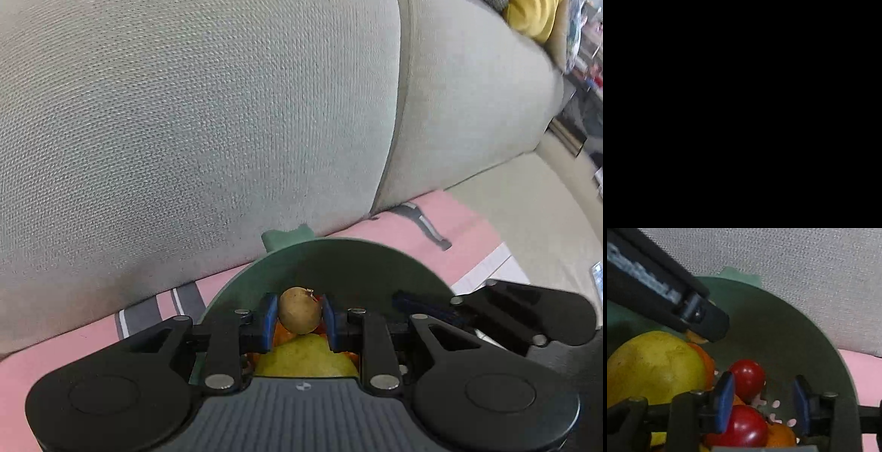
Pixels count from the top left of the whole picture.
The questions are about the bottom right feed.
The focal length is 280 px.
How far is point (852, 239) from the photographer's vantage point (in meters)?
0.187

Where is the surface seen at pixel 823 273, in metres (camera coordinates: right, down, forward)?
(0.061, -0.051, 0.205)

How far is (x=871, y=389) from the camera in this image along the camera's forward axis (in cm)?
21.9

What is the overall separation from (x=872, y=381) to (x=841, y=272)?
0.098 m

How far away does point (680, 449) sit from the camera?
6.5cm

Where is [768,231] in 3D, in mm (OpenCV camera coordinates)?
(17, -81, 199)

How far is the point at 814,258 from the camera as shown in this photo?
0.201 m

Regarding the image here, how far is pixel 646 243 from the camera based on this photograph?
0.226 feet

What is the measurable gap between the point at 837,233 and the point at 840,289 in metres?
0.045

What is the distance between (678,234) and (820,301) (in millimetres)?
129

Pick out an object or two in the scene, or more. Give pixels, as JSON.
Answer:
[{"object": "cherry tomato", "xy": [748, 375]}, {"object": "yellow pear", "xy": [653, 366]}, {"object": "green colander", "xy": [799, 332]}]

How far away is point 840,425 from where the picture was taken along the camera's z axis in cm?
7.2

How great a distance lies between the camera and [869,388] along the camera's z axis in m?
0.220

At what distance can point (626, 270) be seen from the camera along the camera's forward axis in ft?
0.227
